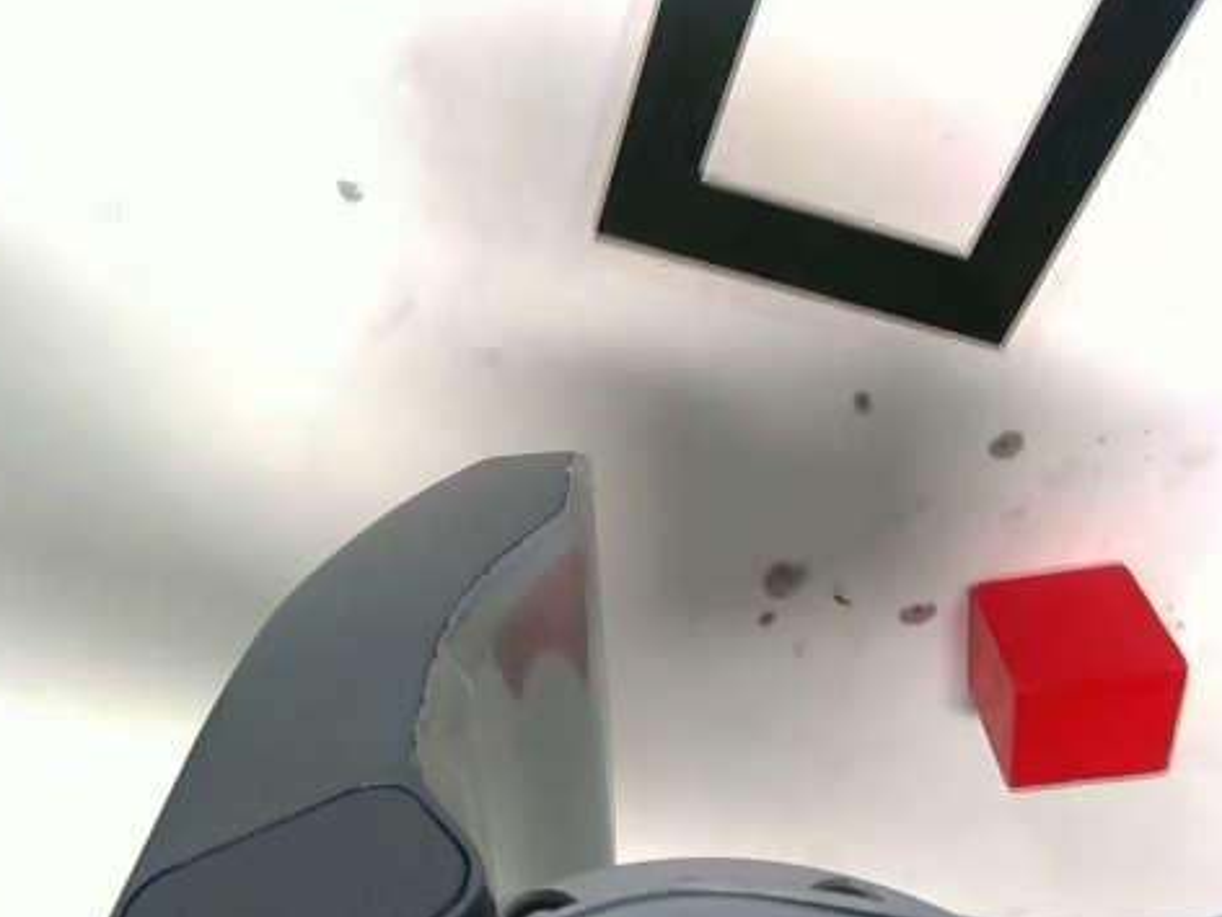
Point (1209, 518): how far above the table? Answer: 0.0 cm
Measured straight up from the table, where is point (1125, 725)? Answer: 4.2 cm
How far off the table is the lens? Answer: 21.4 cm
